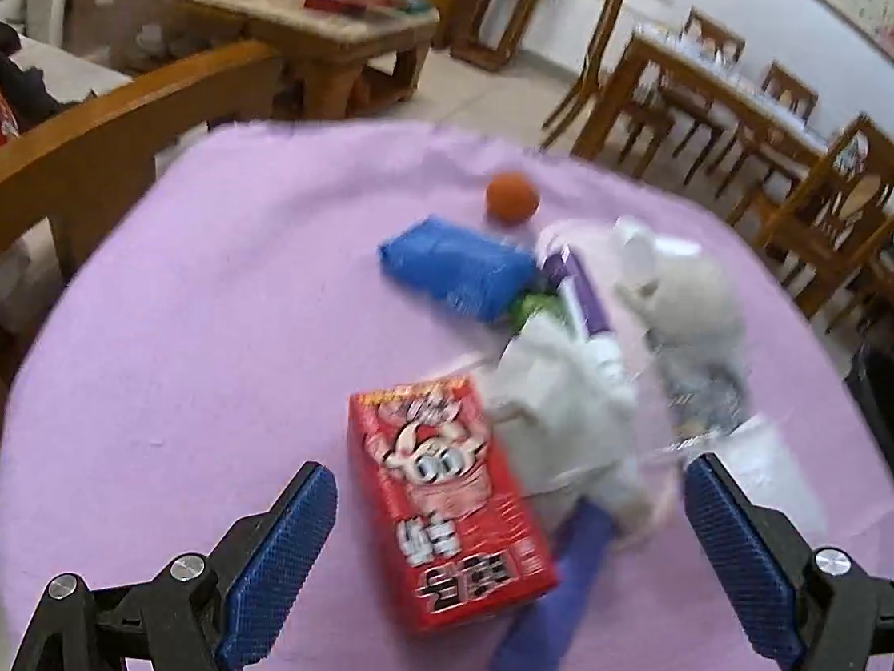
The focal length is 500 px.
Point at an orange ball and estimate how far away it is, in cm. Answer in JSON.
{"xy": [510, 194], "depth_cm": 30.5}
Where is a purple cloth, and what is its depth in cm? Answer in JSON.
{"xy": [198, 364], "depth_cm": 17.7}
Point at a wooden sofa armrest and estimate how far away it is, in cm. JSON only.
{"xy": [127, 122], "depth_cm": 52.4}
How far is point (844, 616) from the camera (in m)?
0.055
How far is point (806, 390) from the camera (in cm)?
33.6
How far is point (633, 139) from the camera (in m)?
2.598
